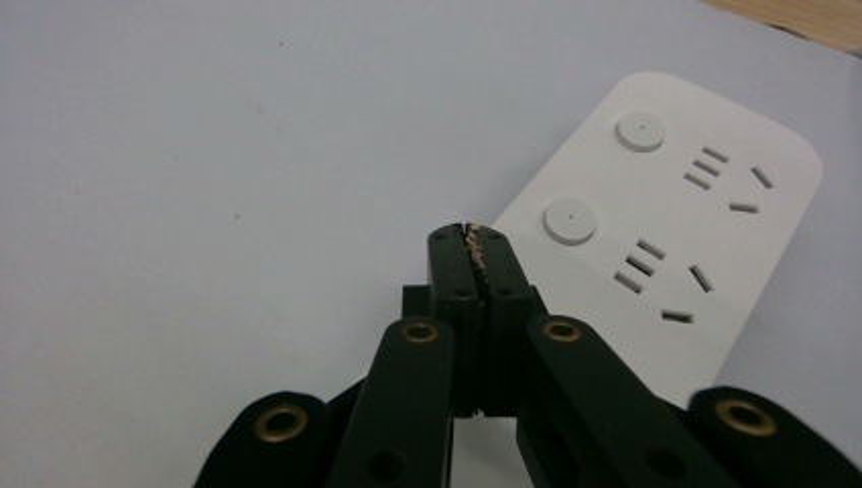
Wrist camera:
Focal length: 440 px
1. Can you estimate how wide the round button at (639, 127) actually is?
1.5 centimetres.
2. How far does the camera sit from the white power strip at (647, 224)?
12.7 centimetres.
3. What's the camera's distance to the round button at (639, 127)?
14.2 centimetres.
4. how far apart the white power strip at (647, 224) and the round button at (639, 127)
3.5 centimetres.
